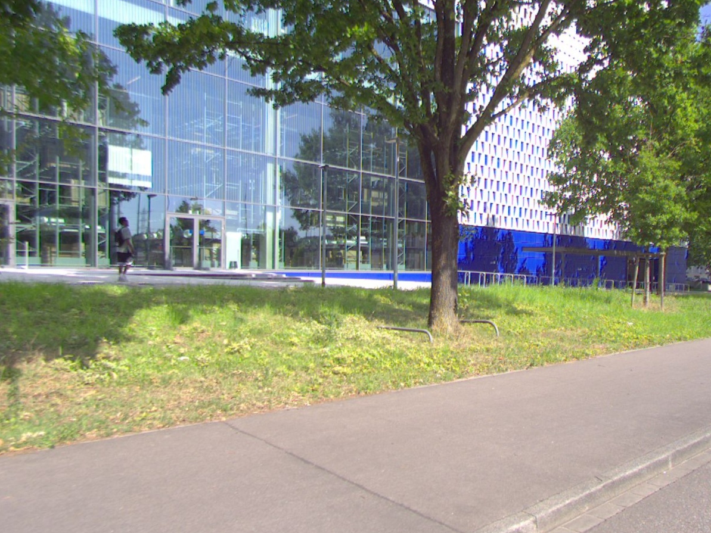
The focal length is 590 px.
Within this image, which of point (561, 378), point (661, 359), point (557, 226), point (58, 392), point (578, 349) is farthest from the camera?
point (557, 226)

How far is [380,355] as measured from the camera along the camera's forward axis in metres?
8.10

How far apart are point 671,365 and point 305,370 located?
19.2 feet

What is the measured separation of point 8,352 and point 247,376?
311 centimetres

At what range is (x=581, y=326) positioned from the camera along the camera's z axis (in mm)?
13701

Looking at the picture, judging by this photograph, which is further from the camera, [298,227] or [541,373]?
[298,227]

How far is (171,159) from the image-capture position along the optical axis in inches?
974

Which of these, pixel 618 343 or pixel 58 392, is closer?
pixel 58 392

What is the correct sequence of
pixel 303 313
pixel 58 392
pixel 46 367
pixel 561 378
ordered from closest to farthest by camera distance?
pixel 58 392 → pixel 46 367 → pixel 561 378 → pixel 303 313

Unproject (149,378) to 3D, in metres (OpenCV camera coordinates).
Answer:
(-2.34, 1.23, 6.86)

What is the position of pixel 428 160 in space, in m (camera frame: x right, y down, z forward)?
(1.52, -2.10, 12.22)

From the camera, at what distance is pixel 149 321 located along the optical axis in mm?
10128

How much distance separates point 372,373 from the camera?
7.50m

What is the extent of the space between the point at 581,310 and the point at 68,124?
13.0 metres

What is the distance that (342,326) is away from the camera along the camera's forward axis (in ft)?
36.0

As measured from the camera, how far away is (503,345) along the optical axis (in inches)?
432

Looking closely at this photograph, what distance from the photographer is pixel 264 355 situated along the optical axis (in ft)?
27.8

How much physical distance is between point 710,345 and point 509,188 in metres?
30.3

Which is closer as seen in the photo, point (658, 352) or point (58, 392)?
point (58, 392)

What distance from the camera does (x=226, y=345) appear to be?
9.01 metres

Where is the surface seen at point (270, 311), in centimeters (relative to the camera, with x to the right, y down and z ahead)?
(-164, 85, 1165)

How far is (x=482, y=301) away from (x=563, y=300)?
3.01 meters

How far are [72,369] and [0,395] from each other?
3.31 ft
